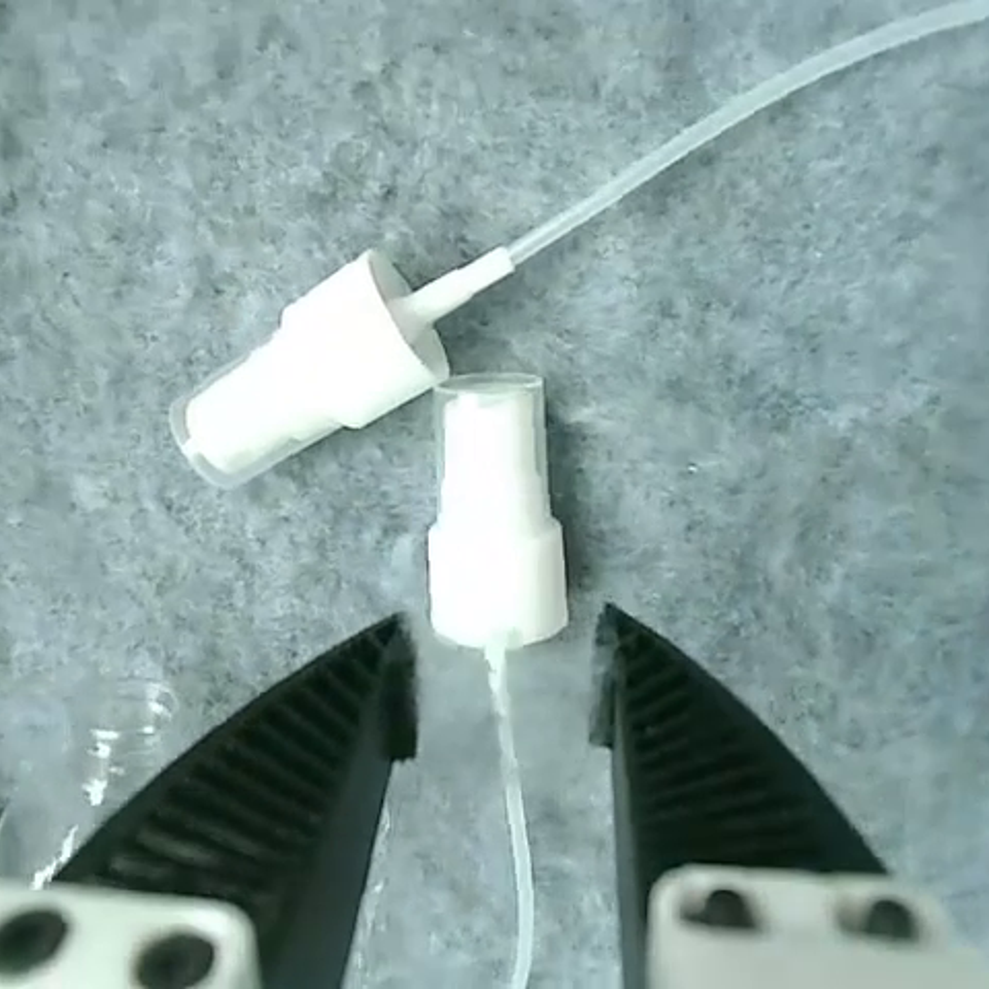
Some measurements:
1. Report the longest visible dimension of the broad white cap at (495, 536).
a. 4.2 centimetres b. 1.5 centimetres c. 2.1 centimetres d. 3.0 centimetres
a.
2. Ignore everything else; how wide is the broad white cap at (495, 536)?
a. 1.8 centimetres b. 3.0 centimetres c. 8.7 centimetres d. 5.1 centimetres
a.
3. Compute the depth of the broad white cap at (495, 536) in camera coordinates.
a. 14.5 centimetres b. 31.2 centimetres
a.
